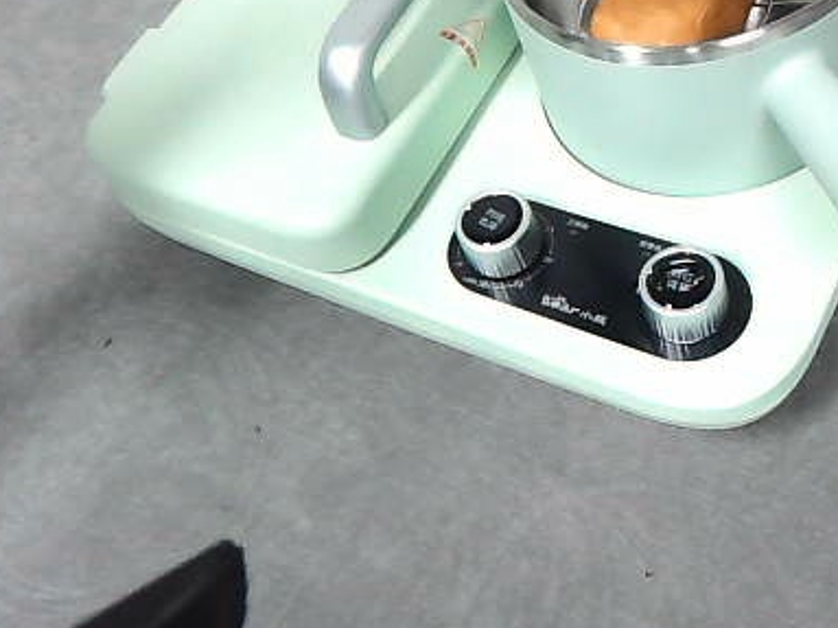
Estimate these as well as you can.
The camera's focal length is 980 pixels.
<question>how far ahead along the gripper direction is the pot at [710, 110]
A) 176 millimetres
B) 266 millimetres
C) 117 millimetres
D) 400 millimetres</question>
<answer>B</answer>
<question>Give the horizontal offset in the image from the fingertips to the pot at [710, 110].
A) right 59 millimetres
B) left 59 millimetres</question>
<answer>A</answer>
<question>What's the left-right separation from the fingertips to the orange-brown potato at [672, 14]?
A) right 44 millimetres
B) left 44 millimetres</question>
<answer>A</answer>
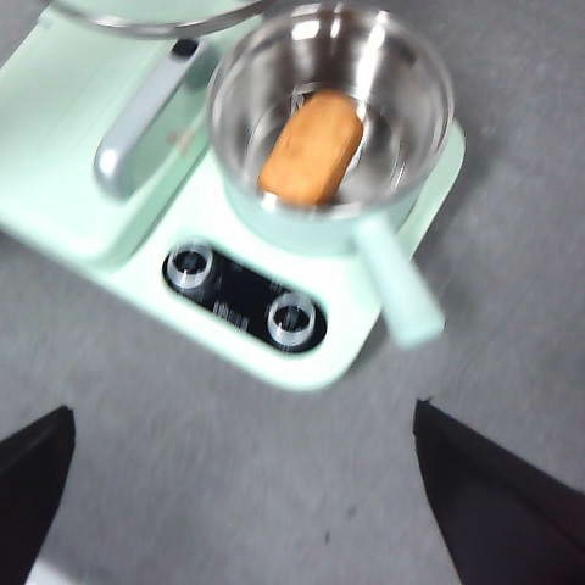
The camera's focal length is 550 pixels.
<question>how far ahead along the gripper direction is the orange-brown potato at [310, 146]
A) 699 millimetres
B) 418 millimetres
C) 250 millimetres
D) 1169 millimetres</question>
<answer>C</answer>
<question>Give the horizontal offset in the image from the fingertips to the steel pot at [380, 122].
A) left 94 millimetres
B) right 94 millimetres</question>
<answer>B</answer>
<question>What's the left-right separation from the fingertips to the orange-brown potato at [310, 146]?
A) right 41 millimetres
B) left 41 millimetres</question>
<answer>A</answer>
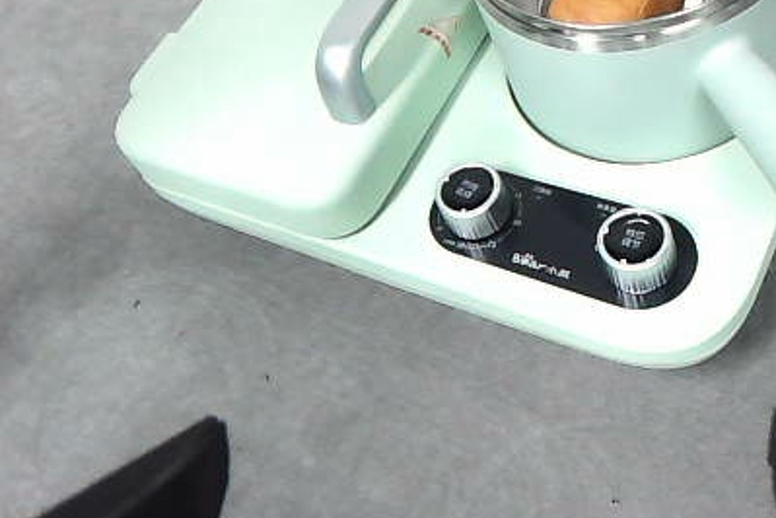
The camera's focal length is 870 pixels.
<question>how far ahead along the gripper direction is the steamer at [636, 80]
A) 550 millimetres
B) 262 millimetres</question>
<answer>B</answer>
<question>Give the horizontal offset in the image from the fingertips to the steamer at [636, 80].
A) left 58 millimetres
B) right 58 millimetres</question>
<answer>B</answer>
